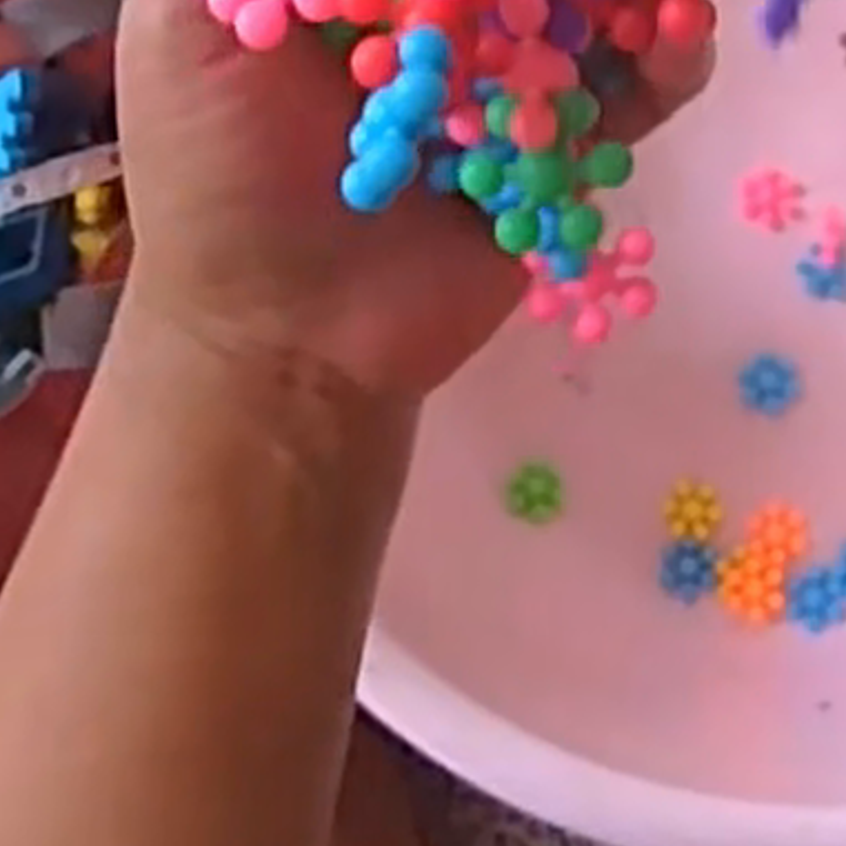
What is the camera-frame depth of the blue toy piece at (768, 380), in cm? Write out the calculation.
Edges: (737, 383), (801, 383)
True size parallel to the image plane ≈ 2.8 cm
Size in pixels = 801 − 737 = 64 px
Focal length ≈ 1690 px
Depth = focal length × true size / size in pixels = 1690 × 2.8 / 64 = 73.9 cm
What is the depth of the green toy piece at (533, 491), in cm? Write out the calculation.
Edges: (533, 459), (533, 524)
True size parallel to the image plane ≈ 2.9 cm
Size in pixels = 524 − 459 = 65 px
Depth = focal length × true size / size in pixels = 1690 × 2.9 / 65 = 75.4 cm
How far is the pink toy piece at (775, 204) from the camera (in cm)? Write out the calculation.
Edges: (737, 198), (804, 198)
True size parallel to the image plane ≈ 3.0 cm
Size in pixels = 804 − 737 = 67 px
Depth = focal length × true size / size in pixels = 1690 × 3.0 / 67 = 75.7 cm
